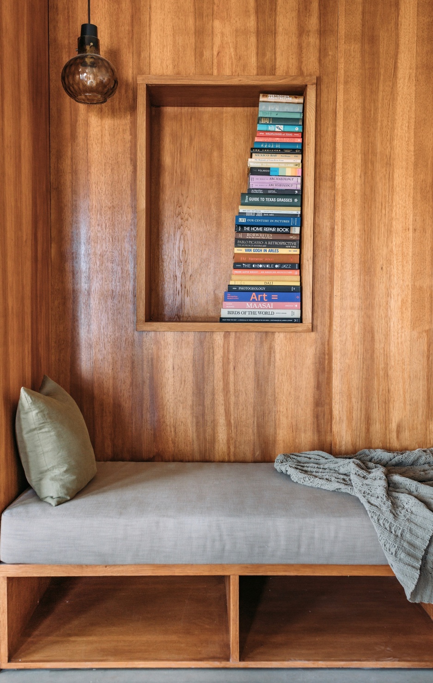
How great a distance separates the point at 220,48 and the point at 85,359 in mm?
1514

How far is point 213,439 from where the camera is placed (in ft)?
7.41

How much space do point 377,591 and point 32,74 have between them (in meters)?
2.50

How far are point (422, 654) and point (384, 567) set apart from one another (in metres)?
0.33

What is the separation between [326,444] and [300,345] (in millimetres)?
472

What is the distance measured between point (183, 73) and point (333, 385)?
1.55 meters

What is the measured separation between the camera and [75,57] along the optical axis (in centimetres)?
186

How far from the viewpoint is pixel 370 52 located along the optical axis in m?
2.19

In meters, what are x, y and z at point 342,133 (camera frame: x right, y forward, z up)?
(0.56, 2.20, 0.93)

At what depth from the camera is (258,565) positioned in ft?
5.14

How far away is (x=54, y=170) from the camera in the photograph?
87.0 inches

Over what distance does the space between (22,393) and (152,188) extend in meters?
1.19

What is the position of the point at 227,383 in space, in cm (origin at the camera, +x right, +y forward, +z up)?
(5, 225, -19)

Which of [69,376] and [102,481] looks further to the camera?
[69,376]

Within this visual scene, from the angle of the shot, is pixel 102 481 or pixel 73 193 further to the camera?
pixel 73 193

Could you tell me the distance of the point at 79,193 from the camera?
2.22 meters

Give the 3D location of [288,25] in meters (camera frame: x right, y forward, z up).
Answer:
(0.32, 2.17, 1.40)

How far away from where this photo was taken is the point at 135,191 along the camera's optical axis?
222 centimetres

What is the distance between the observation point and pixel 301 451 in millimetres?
2268

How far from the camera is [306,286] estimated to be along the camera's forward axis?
2.22m

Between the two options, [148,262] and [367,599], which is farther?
[148,262]
